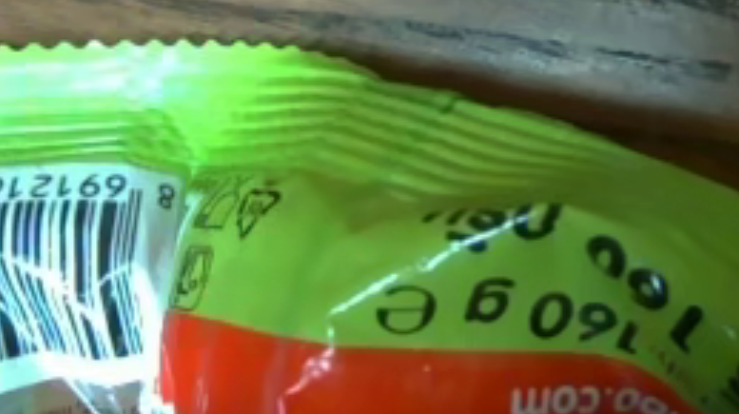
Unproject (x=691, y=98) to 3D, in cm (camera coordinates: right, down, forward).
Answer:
(3.1, -1.0, 8.6)

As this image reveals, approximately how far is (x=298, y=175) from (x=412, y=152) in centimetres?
1.1

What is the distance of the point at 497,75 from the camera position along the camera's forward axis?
9.2cm

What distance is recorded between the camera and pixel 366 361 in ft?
0.243

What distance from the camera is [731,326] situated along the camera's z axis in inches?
3.06

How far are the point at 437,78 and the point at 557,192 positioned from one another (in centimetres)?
1.9

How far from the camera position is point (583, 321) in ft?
0.243

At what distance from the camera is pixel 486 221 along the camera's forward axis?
80 mm

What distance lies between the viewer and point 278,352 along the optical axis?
0.077 meters

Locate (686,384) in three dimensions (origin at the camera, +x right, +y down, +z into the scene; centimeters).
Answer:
(2.6, 1.5, 7.5)

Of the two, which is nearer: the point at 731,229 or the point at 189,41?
the point at 731,229

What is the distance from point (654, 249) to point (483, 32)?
1.11 inches

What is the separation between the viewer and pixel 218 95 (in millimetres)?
100

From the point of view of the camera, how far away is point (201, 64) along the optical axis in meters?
0.102

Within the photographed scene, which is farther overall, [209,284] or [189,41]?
[189,41]

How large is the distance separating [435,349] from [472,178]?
21 millimetres

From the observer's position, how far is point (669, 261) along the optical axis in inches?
3.10

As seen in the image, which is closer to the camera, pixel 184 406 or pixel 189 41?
pixel 184 406

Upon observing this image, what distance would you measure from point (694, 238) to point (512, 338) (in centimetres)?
2.2

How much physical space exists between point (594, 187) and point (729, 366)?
0.80 inches

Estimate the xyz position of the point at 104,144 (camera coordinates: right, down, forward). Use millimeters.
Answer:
(-28, -7, 102)
